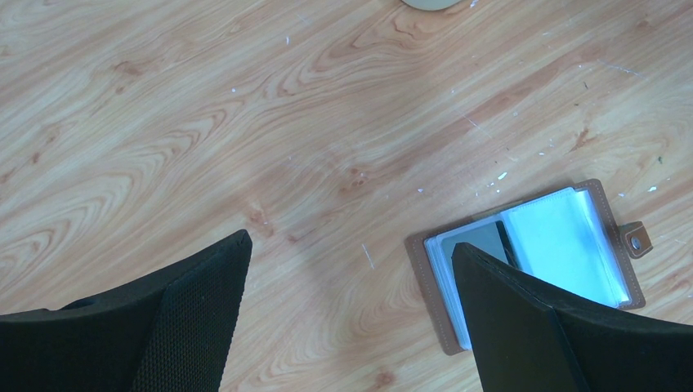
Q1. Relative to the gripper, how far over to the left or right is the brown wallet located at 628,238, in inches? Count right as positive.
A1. +7.9

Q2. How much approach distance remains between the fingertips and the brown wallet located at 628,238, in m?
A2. 0.063

